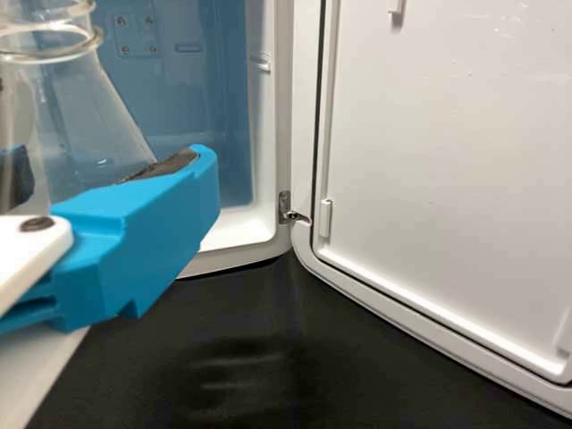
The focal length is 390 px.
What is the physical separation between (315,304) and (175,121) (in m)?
0.314

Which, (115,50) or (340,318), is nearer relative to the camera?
(340,318)

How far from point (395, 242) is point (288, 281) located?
0.118 metres

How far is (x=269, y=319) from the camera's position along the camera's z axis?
32.5 cm

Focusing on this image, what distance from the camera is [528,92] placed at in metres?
0.202

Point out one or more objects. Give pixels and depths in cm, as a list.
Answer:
- open door (447, 161): 24.4 cm

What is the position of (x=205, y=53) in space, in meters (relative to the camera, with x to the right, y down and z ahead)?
(-0.095, -0.199, 0.481)

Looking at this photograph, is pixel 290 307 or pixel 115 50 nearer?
pixel 290 307

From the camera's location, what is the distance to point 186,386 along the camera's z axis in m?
0.270

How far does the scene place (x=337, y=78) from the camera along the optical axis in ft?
0.940

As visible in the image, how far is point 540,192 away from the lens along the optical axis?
212 mm

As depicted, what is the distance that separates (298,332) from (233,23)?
1.047ft

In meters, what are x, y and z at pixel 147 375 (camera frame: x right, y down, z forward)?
(-0.096, 0.114, 0.279)

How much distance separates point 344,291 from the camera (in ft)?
1.133

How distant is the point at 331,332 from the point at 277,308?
51 millimetres

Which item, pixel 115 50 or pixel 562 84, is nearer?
pixel 562 84

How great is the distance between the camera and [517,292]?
0.778 feet

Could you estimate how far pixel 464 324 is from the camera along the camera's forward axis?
267mm
